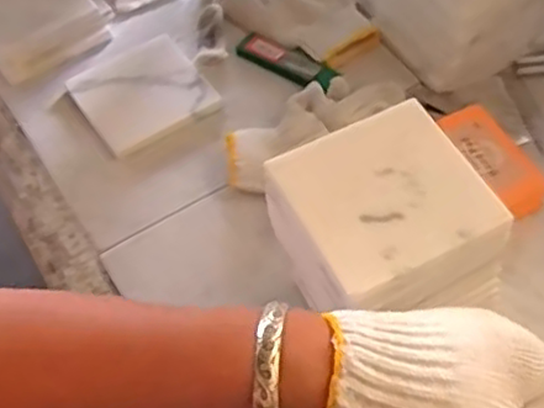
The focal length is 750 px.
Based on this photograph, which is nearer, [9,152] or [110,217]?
[110,217]

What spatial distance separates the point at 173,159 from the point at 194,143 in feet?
0.073

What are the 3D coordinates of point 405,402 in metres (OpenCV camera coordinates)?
(0.054, 0.080, 0.295)

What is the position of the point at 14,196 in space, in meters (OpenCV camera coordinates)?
(-0.212, -0.005, 0.640)

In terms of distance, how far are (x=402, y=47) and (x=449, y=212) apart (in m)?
0.307

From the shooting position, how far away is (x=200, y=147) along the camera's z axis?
628 millimetres

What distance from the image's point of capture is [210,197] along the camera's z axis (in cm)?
59.8

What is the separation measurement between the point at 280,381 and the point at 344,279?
95 millimetres

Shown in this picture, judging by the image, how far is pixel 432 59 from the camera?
2.042ft

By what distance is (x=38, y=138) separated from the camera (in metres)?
0.664

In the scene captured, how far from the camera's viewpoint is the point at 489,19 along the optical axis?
0.603 metres

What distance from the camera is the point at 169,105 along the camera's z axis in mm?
651

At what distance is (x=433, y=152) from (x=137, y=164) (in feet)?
0.953

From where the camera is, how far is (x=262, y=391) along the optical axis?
0.983ft

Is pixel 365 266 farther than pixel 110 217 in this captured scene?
No

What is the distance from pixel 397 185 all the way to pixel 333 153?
4.4cm

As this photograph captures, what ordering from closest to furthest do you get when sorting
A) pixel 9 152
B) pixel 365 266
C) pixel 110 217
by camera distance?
1. pixel 365 266
2. pixel 110 217
3. pixel 9 152

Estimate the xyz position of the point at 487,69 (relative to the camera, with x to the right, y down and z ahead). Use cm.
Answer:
(18.9, -11.7, 65.5)

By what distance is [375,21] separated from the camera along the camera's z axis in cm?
68.4

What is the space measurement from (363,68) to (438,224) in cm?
30.6

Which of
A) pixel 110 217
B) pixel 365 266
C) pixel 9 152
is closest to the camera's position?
pixel 365 266

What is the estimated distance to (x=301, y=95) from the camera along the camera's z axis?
624 millimetres
